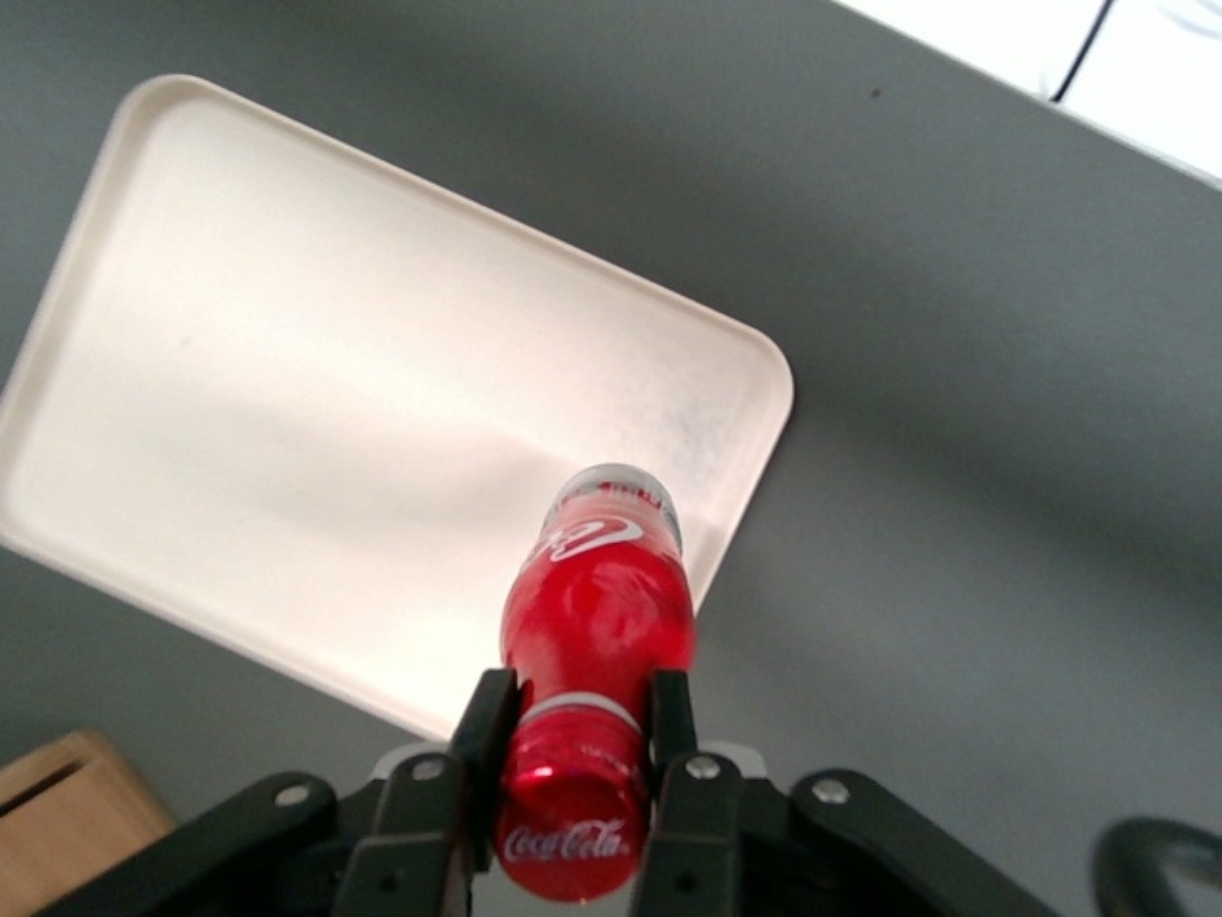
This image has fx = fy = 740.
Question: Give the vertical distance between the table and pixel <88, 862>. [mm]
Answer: 49 mm.

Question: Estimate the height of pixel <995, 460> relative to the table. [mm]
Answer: 0 mm.

